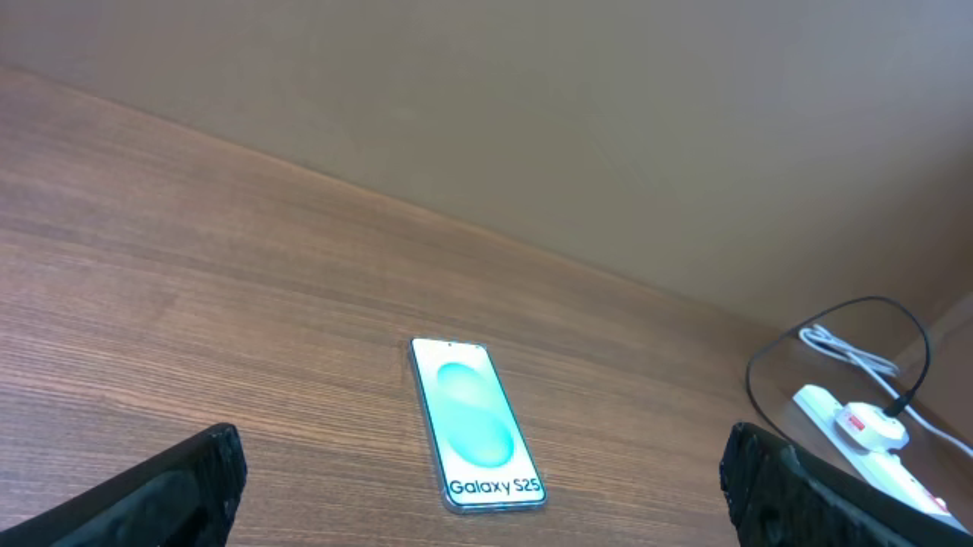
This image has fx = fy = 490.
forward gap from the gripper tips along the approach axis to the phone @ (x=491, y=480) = 15 cm
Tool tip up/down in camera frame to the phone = Down
